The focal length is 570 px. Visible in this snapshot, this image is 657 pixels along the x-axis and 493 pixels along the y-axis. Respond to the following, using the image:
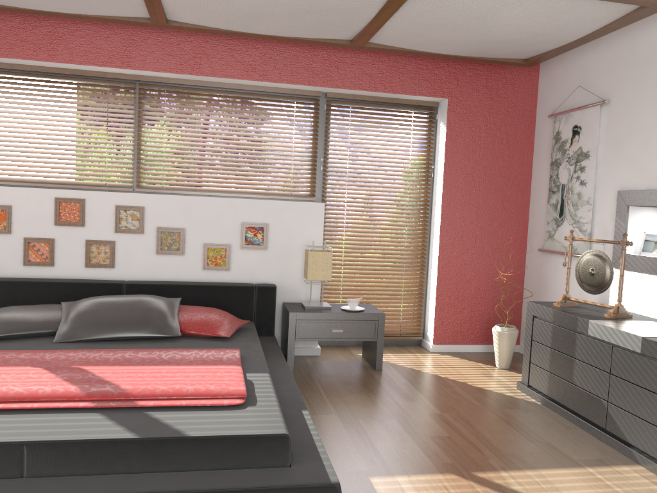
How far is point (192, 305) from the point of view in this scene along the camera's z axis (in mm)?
4093

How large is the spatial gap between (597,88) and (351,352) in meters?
2.69

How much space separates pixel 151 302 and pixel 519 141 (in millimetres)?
3236

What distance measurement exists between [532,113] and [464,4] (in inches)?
72.7

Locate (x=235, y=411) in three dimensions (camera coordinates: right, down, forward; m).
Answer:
(-0.38, 0.68, 2.34)

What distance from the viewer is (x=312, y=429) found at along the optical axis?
98.5 inches

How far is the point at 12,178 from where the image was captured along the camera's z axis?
4239 millimetres

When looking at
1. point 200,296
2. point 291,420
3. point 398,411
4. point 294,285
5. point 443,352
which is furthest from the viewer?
point 443,352

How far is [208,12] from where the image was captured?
356 cm

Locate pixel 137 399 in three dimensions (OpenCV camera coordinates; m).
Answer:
(-0.79, 0.63, 2.35)

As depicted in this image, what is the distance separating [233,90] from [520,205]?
256 cm

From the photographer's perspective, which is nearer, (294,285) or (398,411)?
(398,411)

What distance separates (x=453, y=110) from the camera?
4669 millimetres

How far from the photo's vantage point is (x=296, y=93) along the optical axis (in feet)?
15.0

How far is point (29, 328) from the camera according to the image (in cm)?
333

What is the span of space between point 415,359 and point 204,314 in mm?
1764

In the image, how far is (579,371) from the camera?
3250 millimetres

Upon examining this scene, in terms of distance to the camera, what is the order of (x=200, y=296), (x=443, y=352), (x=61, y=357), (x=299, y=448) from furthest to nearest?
1. (x=443, y=352)
2. (x=200, y=296)
3. (x=61, y=357)
4. (x=299, y=448)

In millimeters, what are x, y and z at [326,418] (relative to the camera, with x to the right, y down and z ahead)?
(-9, 951, 3142)

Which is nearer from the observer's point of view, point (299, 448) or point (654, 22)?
point (299, 448)

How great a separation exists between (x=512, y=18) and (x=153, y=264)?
2.93 meters

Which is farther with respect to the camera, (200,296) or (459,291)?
(459,291)

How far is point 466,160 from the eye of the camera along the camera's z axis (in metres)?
4.72
